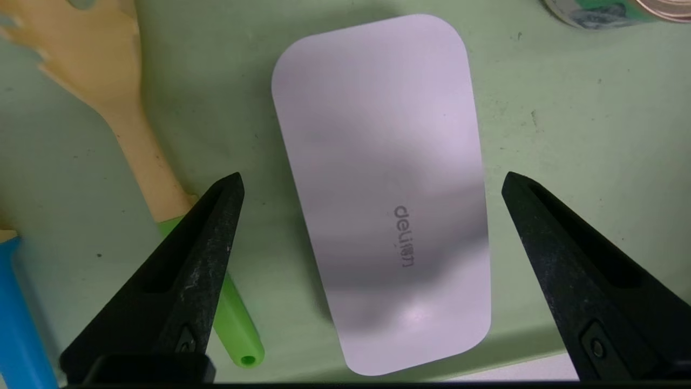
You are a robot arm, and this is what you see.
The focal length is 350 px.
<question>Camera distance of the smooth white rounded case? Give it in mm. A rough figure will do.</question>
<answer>113 millimetres</answer>
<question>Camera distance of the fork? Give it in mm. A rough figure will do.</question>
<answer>116 millimetres</answer>
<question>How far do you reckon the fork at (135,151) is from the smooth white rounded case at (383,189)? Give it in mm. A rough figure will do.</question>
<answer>84 millimetres</answer>
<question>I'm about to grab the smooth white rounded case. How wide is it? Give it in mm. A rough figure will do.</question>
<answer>62 millimetres</answer>
